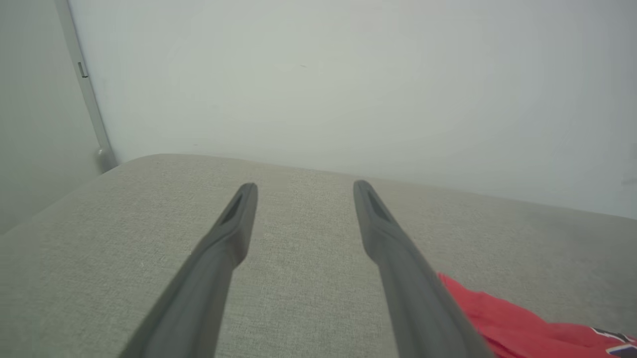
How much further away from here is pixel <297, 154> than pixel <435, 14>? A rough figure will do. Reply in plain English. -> Close to 17 centimetres.
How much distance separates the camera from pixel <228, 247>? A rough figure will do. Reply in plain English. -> Maybe 7 centimetres.
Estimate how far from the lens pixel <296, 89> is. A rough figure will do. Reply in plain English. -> It's 56 centimetres away.
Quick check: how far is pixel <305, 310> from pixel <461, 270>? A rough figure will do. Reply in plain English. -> Straight line: 18 centimetres.
